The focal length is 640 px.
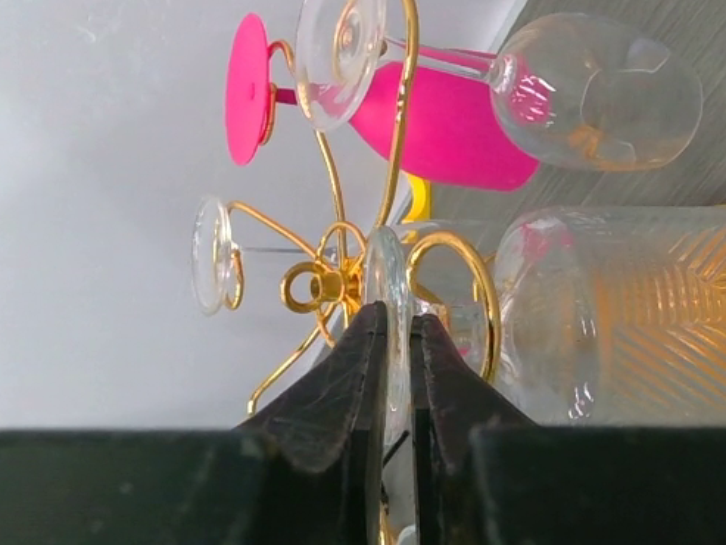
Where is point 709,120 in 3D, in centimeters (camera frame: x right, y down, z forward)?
(25.9, -11.4, 45.1)

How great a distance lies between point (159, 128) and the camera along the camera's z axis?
2.064 ft

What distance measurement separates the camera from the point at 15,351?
2.632 feet

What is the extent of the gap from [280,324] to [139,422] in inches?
11.08

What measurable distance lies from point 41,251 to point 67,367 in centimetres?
21.7

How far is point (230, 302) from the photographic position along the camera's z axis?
358mm

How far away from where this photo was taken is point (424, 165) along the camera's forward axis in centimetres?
36.2

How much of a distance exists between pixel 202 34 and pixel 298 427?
1.827ft

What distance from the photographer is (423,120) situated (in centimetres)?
33.8

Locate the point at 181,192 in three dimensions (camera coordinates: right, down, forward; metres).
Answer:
(-0.193, -0.087, 0.697)

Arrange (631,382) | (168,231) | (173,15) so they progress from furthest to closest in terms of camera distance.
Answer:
(168,231)
(173,15)
(631,382)

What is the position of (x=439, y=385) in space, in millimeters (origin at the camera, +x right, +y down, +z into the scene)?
(11, 17, 94)

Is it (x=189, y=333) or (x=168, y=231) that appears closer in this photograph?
(x=168, y=231)

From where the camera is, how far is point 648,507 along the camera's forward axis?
0.102 feet

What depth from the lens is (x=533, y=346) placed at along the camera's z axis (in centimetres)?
15.9

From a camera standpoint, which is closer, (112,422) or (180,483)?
(180,483)

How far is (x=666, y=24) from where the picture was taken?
48.1 cm

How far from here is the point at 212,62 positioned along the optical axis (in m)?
0.592

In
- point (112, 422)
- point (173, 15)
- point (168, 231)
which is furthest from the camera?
point (112, 422)

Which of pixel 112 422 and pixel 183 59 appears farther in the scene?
pixel 112 422

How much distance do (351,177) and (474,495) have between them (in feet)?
2.419

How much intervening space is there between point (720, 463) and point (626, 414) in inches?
5.25

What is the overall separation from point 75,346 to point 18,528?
2.865 ft
